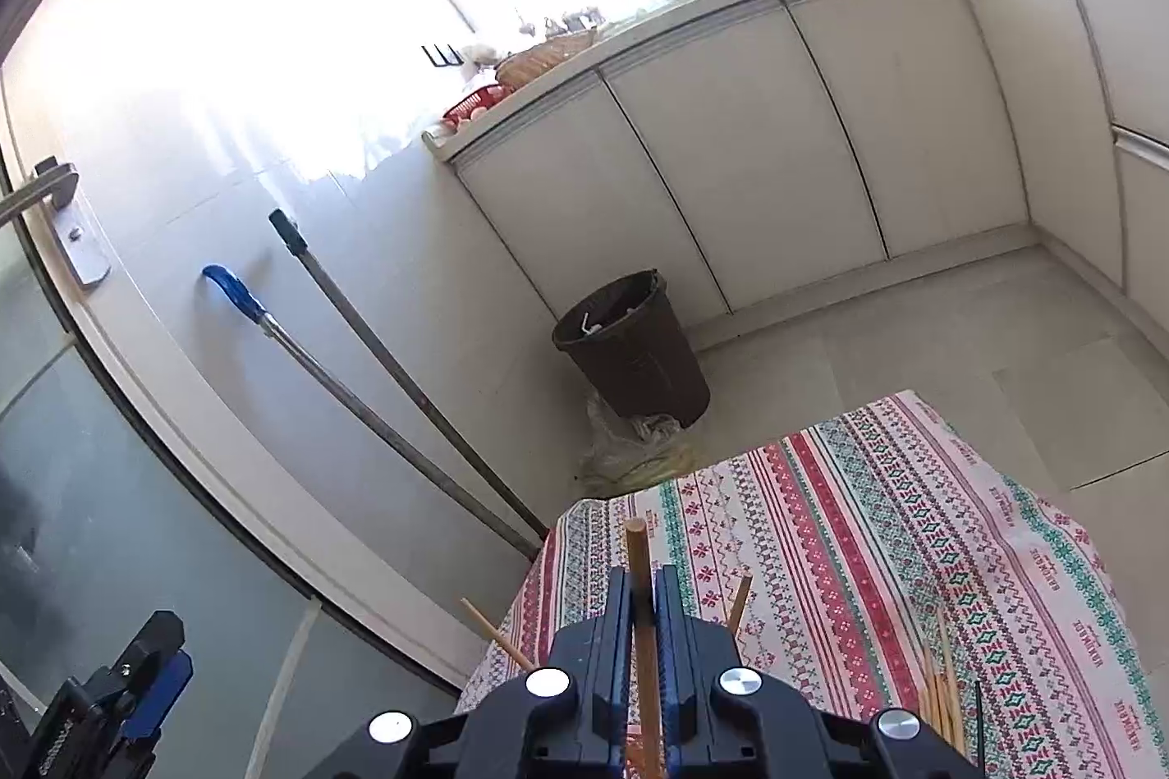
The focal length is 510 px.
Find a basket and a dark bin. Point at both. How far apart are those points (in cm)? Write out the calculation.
Basket: pixel (536, 60), depth: about 85.8 cm
Dark bin: pixel (641, 364), depth: about 97.3 cm
Difference in the image plane: about 75.4 cm
Depth difference = 97.3 - 85.8 = 11.5 cm
Straight-line distance = sqrt(difference in the image plane^2 + depth difference^2) = sqrt(75.4^2 + 11.5^2) = 76.3 cm
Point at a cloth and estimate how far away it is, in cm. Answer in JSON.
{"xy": [868, 520], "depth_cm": 40.2}
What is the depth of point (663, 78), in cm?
79.9
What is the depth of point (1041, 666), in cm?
24.4
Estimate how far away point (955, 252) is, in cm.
96.3
